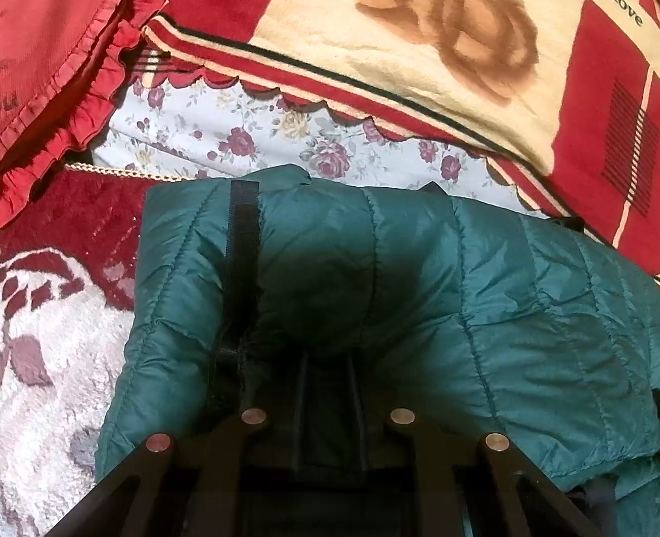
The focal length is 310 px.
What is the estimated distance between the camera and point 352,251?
0.379 feet

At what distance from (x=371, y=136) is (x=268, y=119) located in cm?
8.2

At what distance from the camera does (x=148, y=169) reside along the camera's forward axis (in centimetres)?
24.2

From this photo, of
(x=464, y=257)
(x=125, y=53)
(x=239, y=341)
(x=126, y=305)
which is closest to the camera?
(x=239, y=341)

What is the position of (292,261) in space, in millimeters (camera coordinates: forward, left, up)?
(112, 13, 2)

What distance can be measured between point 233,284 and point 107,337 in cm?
9.8

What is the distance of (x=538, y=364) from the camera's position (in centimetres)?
11.6

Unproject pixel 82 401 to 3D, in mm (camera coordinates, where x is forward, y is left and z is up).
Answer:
(107, 121, -63)

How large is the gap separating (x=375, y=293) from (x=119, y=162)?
27.0 cm

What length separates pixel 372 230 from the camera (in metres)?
0.120

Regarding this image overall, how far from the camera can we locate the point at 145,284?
4.52 inches

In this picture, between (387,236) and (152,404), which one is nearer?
(152,404)

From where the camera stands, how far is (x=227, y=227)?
125 millimetres

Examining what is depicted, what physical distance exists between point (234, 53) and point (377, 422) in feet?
0.853

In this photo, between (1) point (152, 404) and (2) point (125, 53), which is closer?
(1) point (152, 404)

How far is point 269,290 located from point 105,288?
13.8cm

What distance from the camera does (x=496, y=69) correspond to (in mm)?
199

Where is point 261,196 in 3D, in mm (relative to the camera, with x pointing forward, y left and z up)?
(123, 28, 30)

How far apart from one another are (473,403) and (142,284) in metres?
0.143

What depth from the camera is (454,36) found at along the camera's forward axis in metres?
0.193

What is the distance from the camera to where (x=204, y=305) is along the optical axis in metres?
0.107

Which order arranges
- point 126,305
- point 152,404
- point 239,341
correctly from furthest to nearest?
point 126,305, point 239,341, point 152,404
